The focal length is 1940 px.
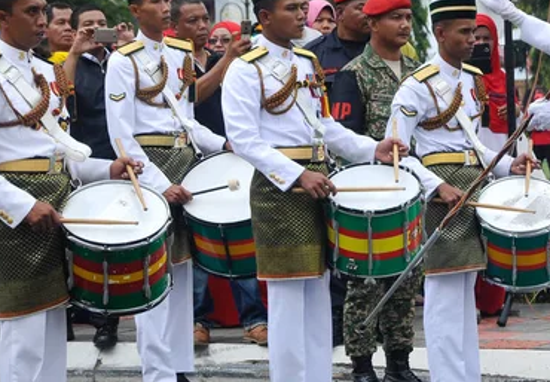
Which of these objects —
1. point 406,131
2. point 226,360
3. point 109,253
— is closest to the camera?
point 109,253

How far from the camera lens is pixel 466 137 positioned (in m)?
10.7

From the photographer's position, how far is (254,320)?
13.4m

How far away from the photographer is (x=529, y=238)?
10.1m

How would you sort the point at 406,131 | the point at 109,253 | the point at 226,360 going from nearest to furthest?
the point at 109,253, the point at 406,131, the point at 226,360

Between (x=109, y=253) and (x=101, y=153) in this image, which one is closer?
(x=109, y=253)

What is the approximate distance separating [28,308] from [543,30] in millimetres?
2710

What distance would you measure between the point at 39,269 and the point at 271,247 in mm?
1499

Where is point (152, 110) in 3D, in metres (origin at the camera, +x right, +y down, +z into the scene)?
(-0.71, -0.46, 11.27)

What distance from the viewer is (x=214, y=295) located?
556 inches

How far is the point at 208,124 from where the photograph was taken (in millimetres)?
13971

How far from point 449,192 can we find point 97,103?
363 centimetres

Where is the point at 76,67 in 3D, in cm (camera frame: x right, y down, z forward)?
(-136, -85, 1336)

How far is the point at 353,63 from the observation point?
1166cm

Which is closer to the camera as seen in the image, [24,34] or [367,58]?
[24,34]

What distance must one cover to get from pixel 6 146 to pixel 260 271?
1.71 m

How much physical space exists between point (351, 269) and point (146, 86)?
1980mm

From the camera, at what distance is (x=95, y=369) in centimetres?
1286

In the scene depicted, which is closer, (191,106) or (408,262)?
(408,262)

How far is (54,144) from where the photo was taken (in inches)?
355

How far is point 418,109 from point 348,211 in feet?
3.41

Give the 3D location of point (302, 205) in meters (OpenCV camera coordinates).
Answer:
(0.14, 0.08, 9.90)

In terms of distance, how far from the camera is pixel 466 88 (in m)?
10.8
